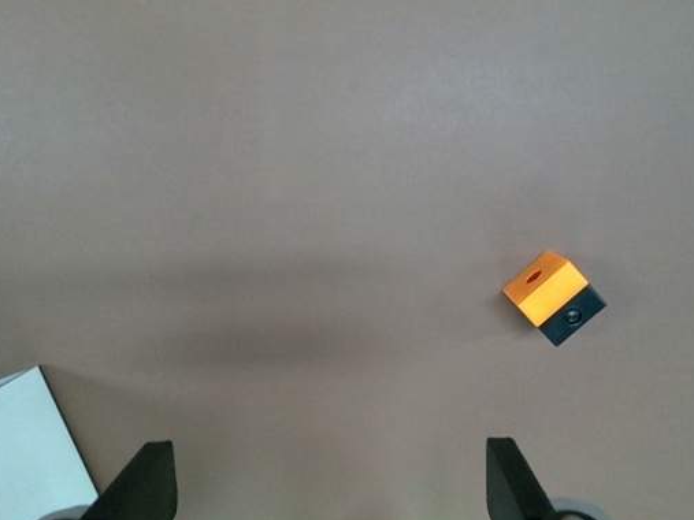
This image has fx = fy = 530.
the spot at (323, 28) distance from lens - 58.8cm.
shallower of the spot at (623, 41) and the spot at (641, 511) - The spot at (623, 41).
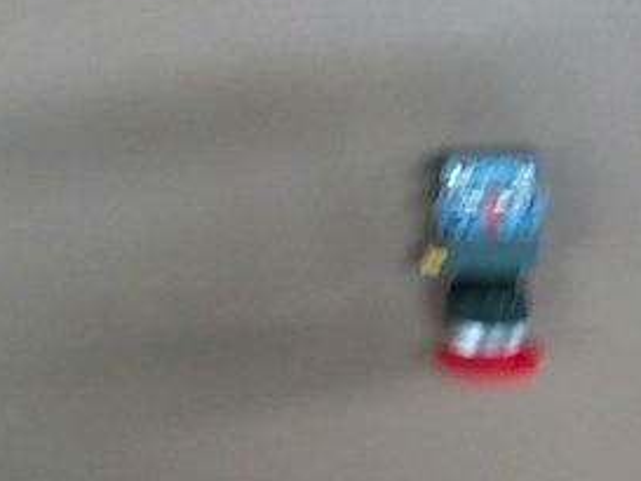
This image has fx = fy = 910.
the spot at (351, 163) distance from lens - 32.1cm.
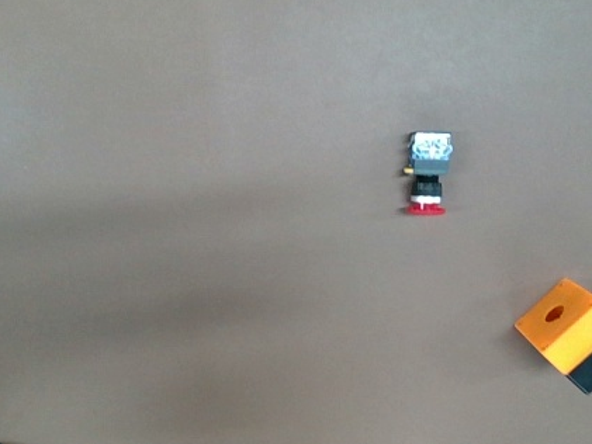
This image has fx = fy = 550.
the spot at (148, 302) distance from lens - 56.6cm.
